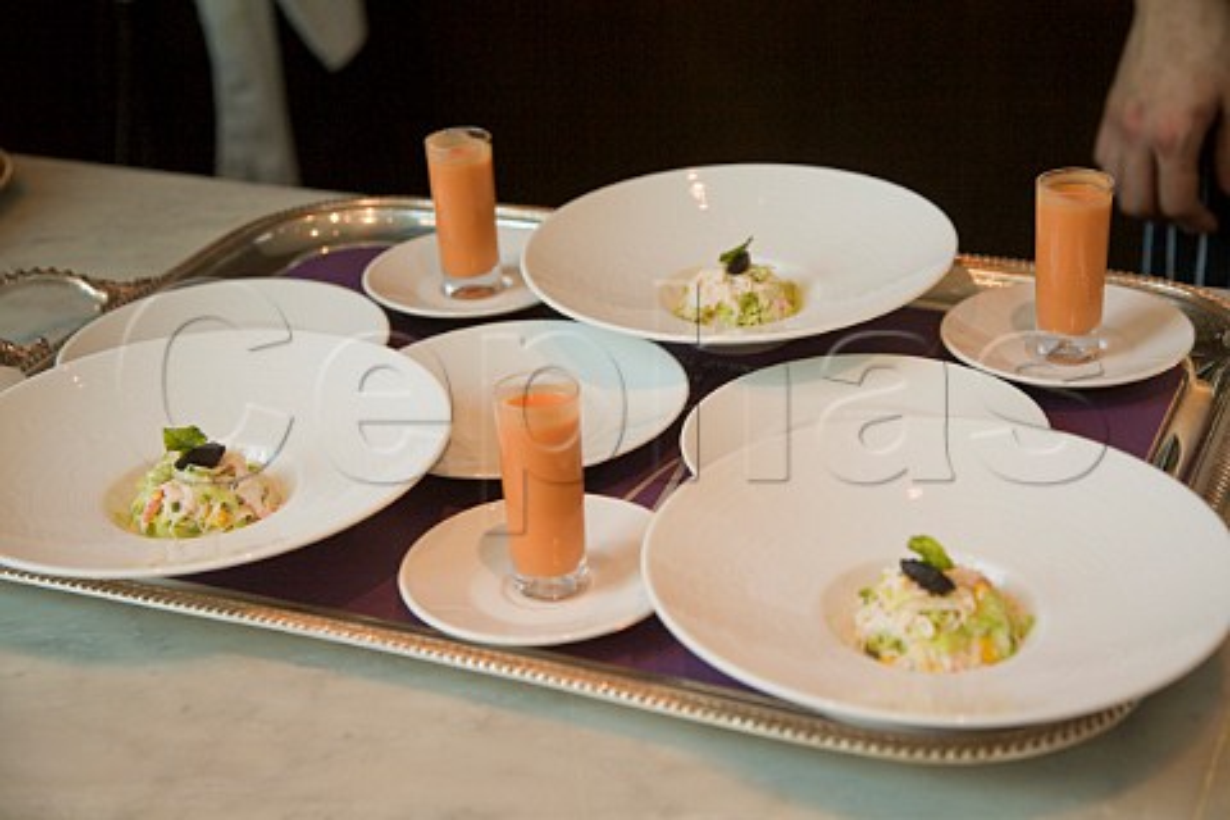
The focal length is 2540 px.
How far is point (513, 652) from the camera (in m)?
1.207
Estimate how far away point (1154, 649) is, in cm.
113.4
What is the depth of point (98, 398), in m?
1.428
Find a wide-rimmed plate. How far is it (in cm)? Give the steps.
Position in the image: (721, 211)
Endpoints: (521, 262), (951, 237)
Size in pixels = √((951 − 521)² + (262 − 237)²) = 431 px
Physical size ≈ 26.6 cm
Distance = focal length × physical size / size in pixels = 2540 × 26.6 / 431 = 156.8 cm
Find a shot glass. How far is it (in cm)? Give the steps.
Position in the image: (544, 480)
Endpoints: (536, 370), (552, 598)
Size in pixels = √((552 − 536)² + (598 − 370)²) = 229 px
Physical size ≈ 11.0 cm
Distance = focal length × physical size / size in pixels = 2540 × 11.0 / 229 = 122.0 cm
